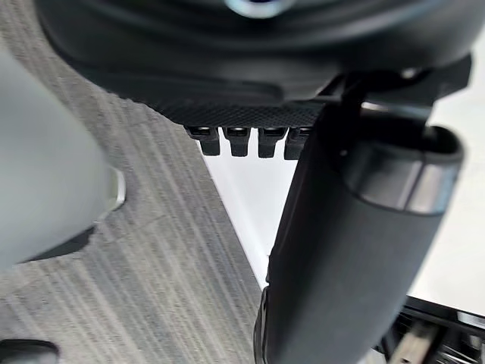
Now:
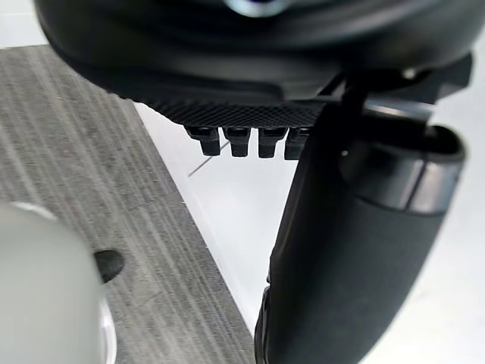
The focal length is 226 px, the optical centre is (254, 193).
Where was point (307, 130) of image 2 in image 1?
on the gripper
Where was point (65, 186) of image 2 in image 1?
[59, 87]
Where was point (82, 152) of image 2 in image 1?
hidden
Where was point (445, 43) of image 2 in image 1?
on the gripper
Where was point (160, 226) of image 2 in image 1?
[163, 148]
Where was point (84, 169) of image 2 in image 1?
hidden
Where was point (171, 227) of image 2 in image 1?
[175, 151]
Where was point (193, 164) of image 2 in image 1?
hidden
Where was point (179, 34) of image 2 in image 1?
on the gripper
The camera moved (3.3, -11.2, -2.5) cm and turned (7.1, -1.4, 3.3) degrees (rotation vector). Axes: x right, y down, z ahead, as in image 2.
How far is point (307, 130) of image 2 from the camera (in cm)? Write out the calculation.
Match in image 1: it moves with the camera, so can't triangulate
Estimated depth: about 11.6 cm
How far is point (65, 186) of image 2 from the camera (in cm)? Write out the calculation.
Match in image 1: (59, 87)
Lens distortion: small
Without the rotation = (59, 87) rotated by (-7.1, 1.4, -3.3) degrees = (72, 131)
Shift in y = 131 - 186 = -55 px
Pixels from centre = 131 - 193 = -62 px
Depth = (focal length * move down - pixels from centre * move ahead) / shift = (226 * (-11.2) - (-62) * (-2.5)) / (-55) = (-2531.2 - 155) / (-55) = -2686.2 / (-55) = 48.8 cm
